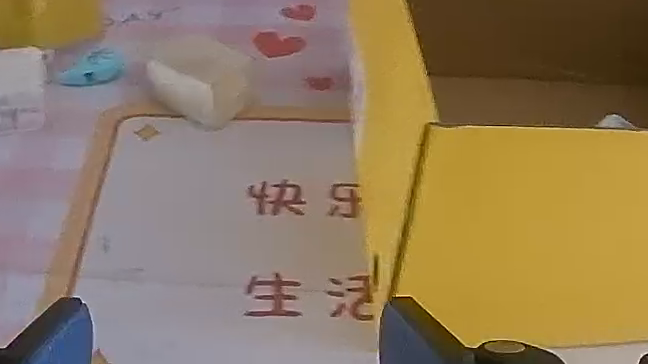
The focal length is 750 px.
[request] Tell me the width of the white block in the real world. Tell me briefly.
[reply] About 7 centimeters across.
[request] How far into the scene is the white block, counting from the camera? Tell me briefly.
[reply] 42 centimeters, roughly.
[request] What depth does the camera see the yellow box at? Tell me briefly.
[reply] About 25 centimeters from the camera.
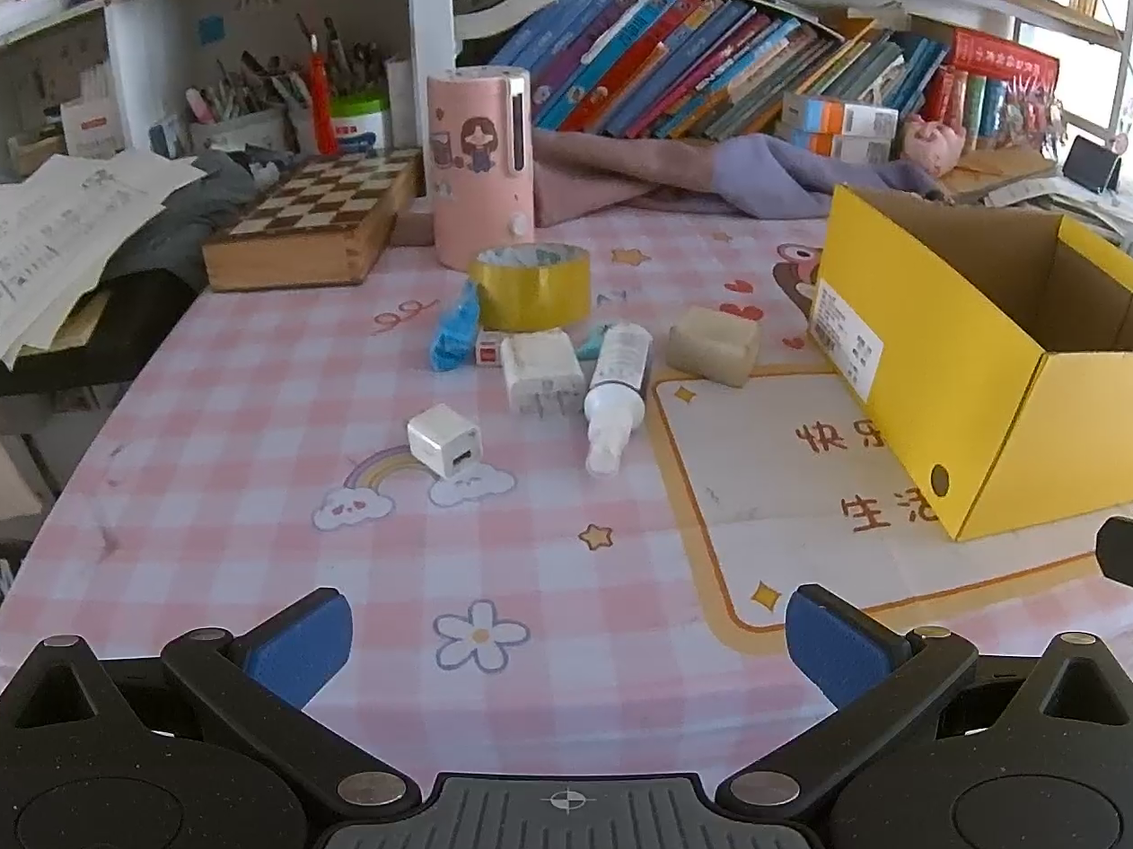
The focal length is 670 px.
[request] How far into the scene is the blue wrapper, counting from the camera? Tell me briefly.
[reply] 42 centimeters, roughly.
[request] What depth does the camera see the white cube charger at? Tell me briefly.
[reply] About 34 centimeters from the camera.
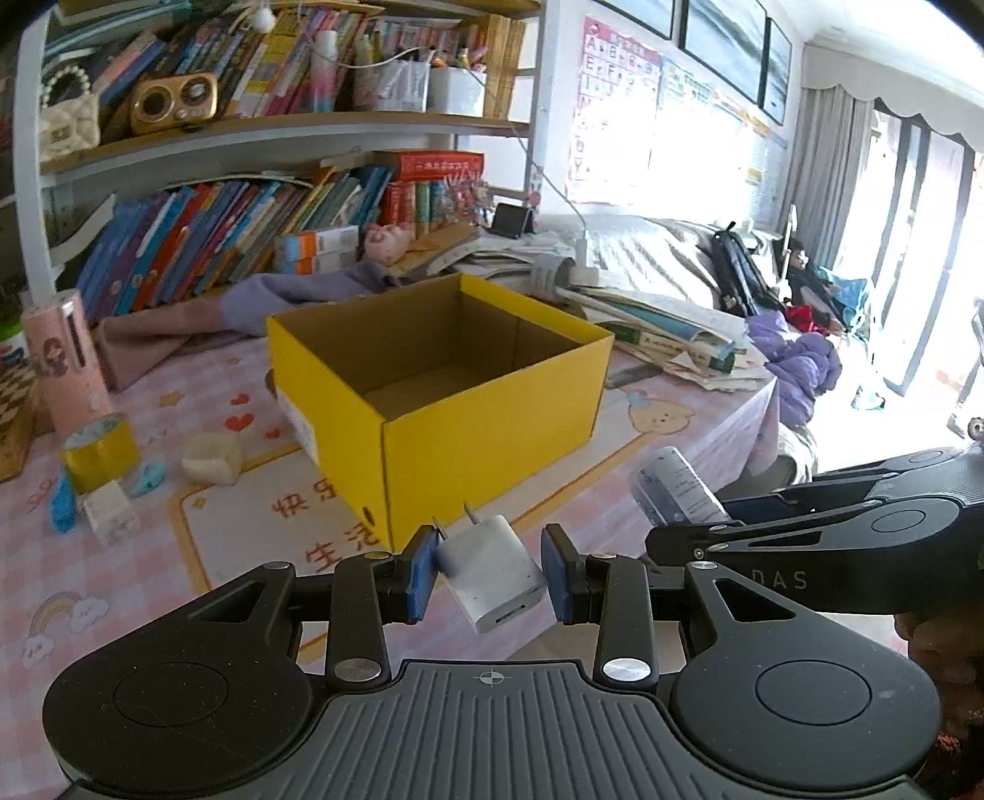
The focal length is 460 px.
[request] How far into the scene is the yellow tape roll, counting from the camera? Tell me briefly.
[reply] 31 centimeters, roughly.
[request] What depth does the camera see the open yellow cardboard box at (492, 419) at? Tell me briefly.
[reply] About 33 centimeters from the camera.
